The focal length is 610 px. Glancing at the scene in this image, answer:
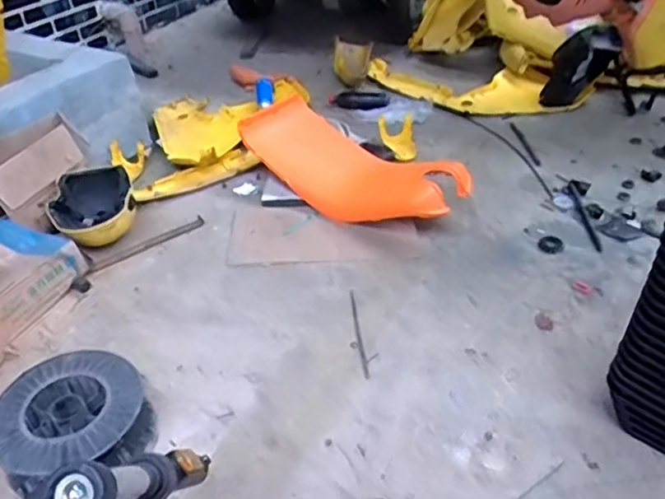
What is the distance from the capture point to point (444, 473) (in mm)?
1058

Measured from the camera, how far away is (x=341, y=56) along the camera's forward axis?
1.87 m

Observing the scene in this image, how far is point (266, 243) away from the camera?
59.75 inches

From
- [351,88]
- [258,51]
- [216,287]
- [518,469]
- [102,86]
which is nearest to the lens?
[518,469]

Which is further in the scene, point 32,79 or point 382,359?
point 32,79

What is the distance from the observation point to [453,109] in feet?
5.50

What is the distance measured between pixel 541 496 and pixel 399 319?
0.43 m

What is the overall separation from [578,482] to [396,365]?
38.1cm

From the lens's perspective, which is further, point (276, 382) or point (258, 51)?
point (258, 51)

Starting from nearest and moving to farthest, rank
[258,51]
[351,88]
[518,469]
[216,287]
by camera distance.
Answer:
[518,469] < [216,287] < [351,88] < [258,51]

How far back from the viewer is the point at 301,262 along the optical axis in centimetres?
145.8

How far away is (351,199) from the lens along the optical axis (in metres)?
1.52

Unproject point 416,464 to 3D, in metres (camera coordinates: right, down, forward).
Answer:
(0.148, 0.375, 1.071)

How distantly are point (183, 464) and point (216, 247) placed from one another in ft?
3.15

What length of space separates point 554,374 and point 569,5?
775 millimetres

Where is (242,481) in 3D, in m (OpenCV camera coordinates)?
(-0.156, 0.401, 1.059)

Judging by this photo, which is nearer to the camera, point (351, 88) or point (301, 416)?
point (301, 416)

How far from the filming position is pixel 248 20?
7.405 ft

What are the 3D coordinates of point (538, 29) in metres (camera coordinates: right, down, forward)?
(0.494, -0.528, 1.467)

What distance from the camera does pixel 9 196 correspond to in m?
1.45

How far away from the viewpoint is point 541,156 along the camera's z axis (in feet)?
5.04

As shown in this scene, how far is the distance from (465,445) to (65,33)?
1.90m

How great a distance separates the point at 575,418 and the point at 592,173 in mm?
627
